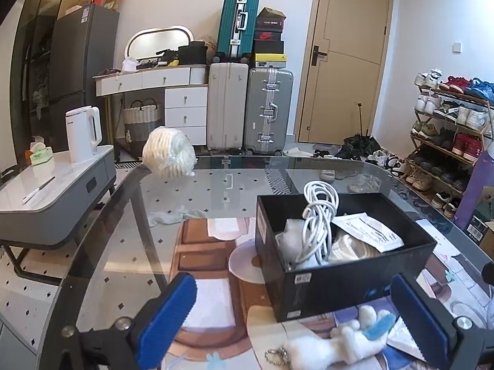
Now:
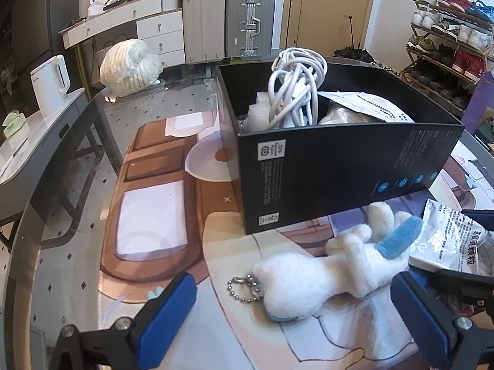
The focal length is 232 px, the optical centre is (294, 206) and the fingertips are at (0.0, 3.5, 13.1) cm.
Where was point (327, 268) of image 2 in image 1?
[331, 346]
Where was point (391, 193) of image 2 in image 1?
[379, 295]
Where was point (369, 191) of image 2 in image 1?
[362, 295]
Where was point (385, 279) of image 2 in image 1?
[368, 353]
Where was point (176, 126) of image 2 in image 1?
[216, 228]
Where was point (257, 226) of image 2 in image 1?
[285, 318]
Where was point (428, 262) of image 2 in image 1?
[403, 342]
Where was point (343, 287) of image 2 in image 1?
[341, 358]
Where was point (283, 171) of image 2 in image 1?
[307, 288]
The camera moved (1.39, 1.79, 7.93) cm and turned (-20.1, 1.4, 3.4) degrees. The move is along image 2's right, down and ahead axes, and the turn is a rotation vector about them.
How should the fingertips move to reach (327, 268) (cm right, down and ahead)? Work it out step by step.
Match in image 1: (331, 346)
Lens distortion: too large to triangulate
Depth by eye ≈ 11.5 cm
Right of the camera = (x − centre x) × depth ÷ focal length = (327 − 294) × 11.5 ÷ 232 = 1.6 cm
Down from the camera = (y − centre y) × depth ÷ focal length = (268 − 206) × 11.5 ÷ 232 = 3.1 cm
From the fingertips = (right, down, depth) − fingertips = (1.6, 3.1, 11.5) − (0.0, 3.5, 13.1) = (1.6, -0.4, -1.6) cm
If I closed now, would that point be between the fingertips? yes
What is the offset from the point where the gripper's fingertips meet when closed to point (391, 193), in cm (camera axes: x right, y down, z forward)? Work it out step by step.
Match in image 1: (379, 295)
Lens distortion: too large to triangulate
Depth by eye ≈ 17.6 cm
Right of the camera ≈ 7.9 cm
Down from the camera ≈ -1.0 cm
From the fingertips = (right, down, depth) − fingertips = (7.9, -1.0, 17.6) − (0.0, 3.5, 13.1) = (7.9, -4.5, 4.5) cm
If I closed now, would that point be between the fingertips? no
